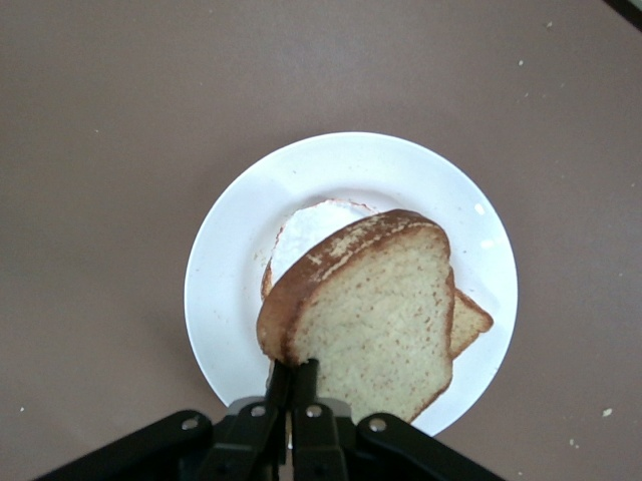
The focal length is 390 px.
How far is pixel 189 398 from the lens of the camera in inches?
11.89

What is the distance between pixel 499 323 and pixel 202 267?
209 mm

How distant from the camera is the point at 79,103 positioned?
0.276 m

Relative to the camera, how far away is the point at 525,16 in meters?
0.280

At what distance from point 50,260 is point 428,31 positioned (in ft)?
1.069

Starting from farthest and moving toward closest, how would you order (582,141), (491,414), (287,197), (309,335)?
1. (491,414)
2. (582,141)
3. (287,197)
4. (309,335)

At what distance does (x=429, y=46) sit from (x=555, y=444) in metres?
0.330

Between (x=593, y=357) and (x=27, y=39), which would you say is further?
(x=593, y=357)

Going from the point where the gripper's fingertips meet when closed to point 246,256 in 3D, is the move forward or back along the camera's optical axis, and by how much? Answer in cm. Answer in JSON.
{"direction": "forward", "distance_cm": 10.7}

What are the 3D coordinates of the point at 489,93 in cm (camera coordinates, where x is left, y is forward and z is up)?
(-12.2, 28.5, 11.0)

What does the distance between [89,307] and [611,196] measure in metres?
0.407

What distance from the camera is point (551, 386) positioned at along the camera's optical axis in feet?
1.016

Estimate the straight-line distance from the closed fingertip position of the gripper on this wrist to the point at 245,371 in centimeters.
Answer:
12.9

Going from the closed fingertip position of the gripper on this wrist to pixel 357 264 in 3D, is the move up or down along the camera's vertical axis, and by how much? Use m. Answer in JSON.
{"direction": "up", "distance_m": 0.051}

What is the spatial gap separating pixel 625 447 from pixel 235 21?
452 millimetres

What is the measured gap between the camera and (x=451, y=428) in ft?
1.020

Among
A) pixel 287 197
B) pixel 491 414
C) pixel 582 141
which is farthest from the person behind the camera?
pixel 491 414

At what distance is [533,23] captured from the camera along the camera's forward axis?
11.05 inches

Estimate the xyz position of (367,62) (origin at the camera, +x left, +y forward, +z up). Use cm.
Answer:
(-3.2, 28.0, 13.0)

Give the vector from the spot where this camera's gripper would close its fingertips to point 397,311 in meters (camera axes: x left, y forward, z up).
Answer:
(-0.046, 0.021, 0.027)

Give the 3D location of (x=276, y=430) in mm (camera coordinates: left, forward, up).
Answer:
(14, 119, -58)

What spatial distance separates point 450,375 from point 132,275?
0.233m

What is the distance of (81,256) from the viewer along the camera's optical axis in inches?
11.33

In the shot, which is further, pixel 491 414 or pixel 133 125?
pixel 491 414

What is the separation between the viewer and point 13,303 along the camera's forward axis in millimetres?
290

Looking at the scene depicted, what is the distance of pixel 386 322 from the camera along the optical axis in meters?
0.183
